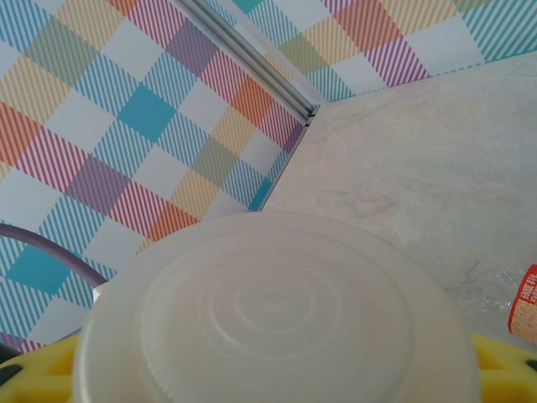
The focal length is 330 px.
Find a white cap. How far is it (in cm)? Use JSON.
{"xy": [274, 308], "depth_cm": 7.0}
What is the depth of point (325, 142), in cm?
66.8
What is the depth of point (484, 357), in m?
0.064
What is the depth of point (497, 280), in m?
0.309
